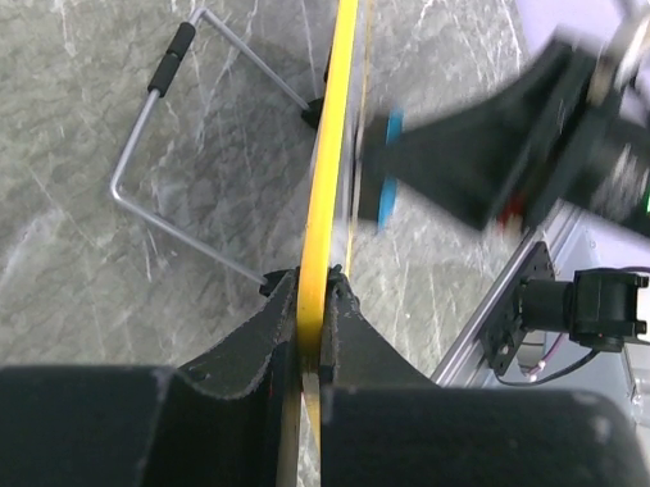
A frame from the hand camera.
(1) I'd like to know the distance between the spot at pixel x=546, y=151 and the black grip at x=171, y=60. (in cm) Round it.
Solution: about 23cm
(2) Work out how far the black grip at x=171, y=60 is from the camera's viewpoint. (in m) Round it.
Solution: about 0.31m
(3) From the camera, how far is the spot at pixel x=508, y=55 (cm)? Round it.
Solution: about 63cm
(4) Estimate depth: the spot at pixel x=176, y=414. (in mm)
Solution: about 38mm
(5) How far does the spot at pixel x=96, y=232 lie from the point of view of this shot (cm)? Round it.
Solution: about 28cm
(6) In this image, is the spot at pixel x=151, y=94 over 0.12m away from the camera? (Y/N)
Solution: Y
